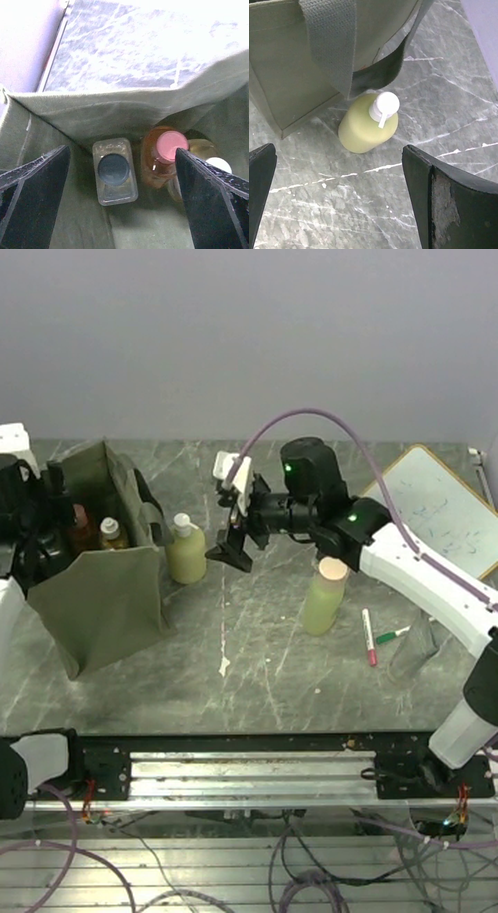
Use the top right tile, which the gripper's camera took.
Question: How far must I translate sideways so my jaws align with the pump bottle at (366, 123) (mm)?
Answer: right by 29mm

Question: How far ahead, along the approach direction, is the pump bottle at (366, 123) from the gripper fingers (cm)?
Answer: 10.8cm

